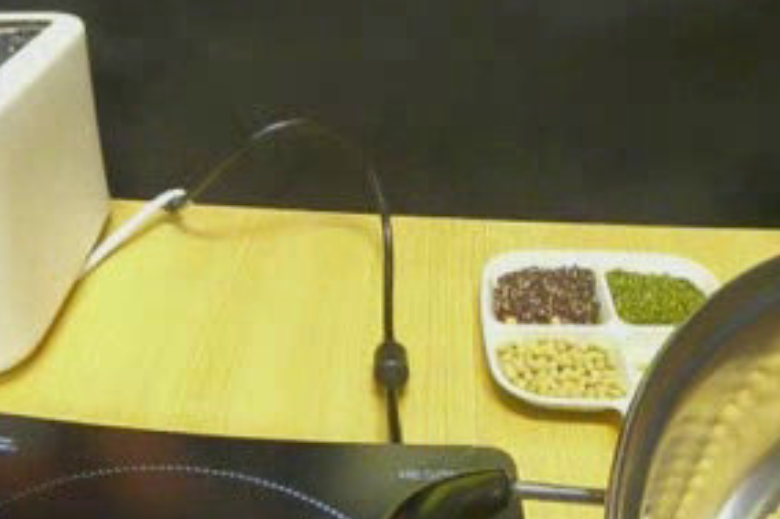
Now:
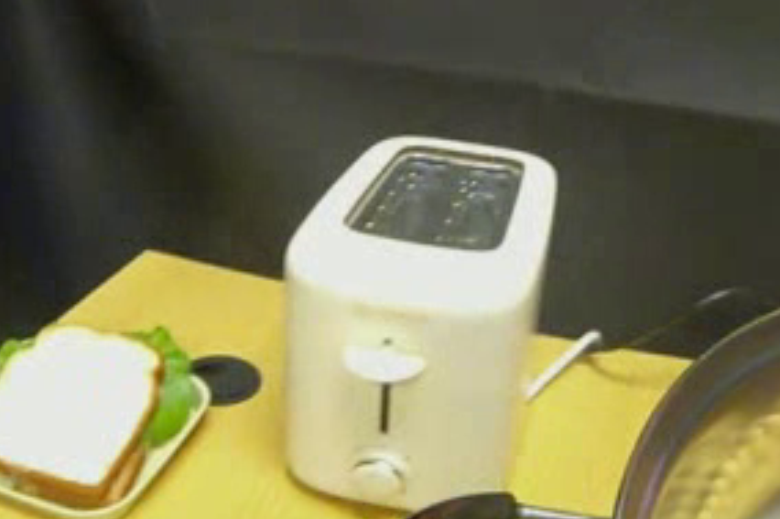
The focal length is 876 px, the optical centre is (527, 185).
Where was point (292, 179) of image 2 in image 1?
out of view
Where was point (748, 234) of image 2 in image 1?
[336, 83]
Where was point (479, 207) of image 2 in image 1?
out of view
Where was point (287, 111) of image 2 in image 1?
out of view
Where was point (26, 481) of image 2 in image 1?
out of view
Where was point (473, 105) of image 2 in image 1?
out of view
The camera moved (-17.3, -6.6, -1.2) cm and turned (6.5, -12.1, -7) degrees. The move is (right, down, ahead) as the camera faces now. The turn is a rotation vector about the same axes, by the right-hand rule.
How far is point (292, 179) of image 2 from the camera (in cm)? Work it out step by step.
Same point in image 1: out of view, so can't triangulate
Depth by eye ~ 68.7 cm
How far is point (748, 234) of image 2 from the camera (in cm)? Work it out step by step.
Same point in image 1: (336, 83)
Lens distortion: too large to triangulate
Depth by eye ~ 67.9 cm
